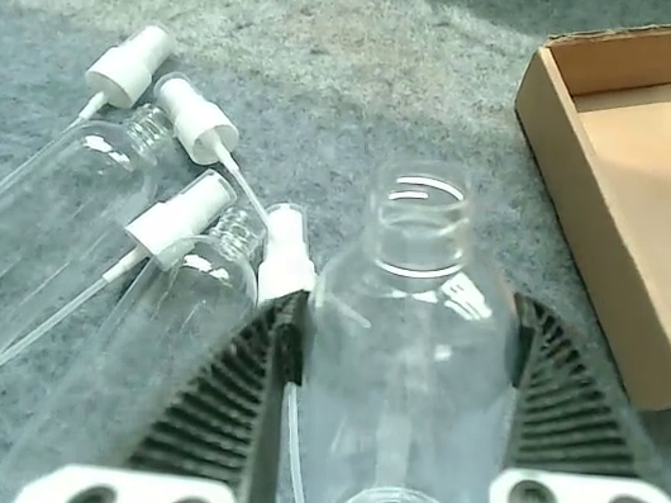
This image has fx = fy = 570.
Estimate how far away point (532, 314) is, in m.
0.116
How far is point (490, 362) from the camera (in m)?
0.112
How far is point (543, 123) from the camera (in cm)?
25.8
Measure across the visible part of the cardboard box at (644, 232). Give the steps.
Real size ≈ 16.9 cm
Edge pixels: (644, 27), (644, 409)
Apparent size = 409 - 27 = 382 px
